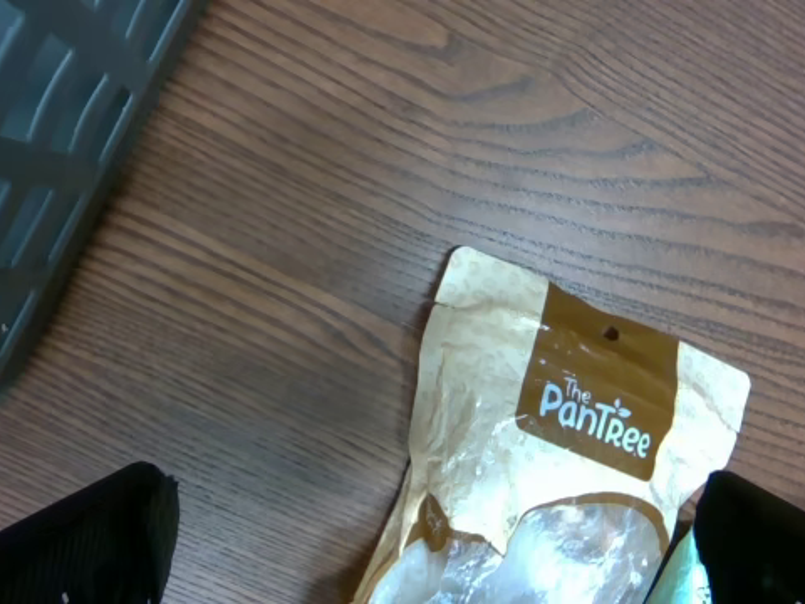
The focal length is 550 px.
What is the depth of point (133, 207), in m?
0.223
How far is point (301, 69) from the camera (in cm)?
22.4
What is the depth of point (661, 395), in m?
0.226
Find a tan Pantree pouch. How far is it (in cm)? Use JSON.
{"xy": [579, 411], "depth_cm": 21.4}
